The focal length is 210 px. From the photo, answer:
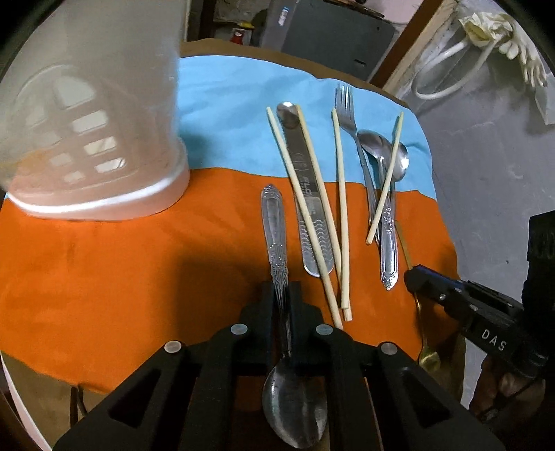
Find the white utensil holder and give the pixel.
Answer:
(94,138)

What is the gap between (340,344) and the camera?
0.07 m

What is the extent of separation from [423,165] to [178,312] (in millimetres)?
297

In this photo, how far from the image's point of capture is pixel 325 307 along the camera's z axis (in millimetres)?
126

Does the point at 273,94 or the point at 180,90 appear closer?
the point at 180,90

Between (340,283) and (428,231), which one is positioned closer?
(340,283)

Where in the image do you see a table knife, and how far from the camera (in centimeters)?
(305, 194), 15.0 centimeters

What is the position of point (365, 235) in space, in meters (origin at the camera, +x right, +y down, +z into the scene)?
(0.067, 0.001, 0.154)

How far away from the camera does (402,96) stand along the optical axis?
53.4 centimetres

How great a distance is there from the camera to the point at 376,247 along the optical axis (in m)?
0.15

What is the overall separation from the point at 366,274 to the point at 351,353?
0.09 metres

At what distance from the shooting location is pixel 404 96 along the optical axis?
52.9 centimetres

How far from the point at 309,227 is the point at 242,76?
0.16m

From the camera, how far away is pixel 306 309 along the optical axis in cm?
9.3

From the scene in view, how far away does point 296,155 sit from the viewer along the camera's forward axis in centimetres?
16.0

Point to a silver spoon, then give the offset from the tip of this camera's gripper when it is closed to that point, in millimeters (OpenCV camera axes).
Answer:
(274, 221), offset (-2, -42, 5)

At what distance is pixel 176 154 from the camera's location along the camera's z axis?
99 millimetres

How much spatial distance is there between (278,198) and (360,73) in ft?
3.60

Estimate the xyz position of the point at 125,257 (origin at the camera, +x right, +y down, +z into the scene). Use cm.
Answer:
(-8.8, 1.4, 9.9)

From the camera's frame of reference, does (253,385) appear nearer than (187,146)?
Yes
